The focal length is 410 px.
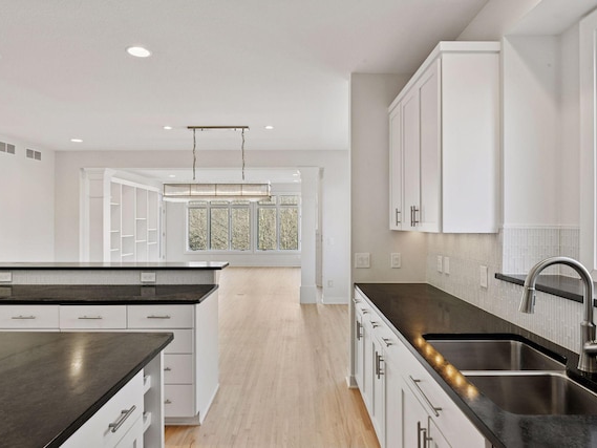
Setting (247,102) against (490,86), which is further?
(247,102)

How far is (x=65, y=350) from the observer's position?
62.5 inches

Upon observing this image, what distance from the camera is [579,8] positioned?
5.95ft

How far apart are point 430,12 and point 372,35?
0.42 m

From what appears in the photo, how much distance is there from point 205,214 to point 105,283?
34.6 ft

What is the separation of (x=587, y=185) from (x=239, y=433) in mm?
2480

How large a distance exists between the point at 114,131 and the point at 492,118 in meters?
4.97

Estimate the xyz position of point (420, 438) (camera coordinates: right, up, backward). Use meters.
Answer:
(0.45, -0.80, -1.53)

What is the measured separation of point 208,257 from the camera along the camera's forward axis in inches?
543

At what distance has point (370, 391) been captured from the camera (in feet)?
8.77

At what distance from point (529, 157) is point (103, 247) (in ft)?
23.2

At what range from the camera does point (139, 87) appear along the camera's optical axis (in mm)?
3833

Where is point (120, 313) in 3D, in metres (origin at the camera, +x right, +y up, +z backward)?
(-1.19, -0.60, -2.81)

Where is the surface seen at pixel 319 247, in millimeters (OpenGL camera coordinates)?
(457, -502, -8983)

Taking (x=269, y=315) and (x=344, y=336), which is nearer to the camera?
(x=344, y=336)

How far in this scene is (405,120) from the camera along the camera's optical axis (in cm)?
289

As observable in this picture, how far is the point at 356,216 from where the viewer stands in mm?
3434

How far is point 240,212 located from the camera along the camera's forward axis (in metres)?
13.8

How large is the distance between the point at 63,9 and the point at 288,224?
37.6 ft

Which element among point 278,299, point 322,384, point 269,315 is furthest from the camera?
point 278,299

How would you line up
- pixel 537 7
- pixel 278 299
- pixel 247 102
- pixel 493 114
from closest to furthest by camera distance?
pixel 537 7 → pixel 493 114 → pixel 247 102 → pixel 278 299

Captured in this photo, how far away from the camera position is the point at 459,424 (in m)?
1.18

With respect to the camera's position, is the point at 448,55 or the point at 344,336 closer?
the point at 448,55
